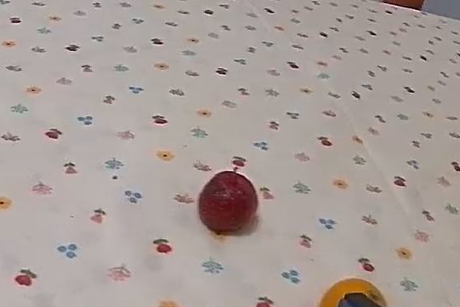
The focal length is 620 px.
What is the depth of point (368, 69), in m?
0.419
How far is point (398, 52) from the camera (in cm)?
45.7
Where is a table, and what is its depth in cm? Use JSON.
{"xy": [19, 114], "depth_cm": 29.2}
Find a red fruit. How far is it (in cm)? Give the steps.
Pixel: (228, 202)
Edges: (227, 170), (227, 235)
Size in the image = 235 - 170 = 65 px
Real size ≈ 2.7 cm
Distance = focal length × real size / size in the image = 620 × 2.7 / 65 = 25.8 cm
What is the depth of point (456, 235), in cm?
28.3
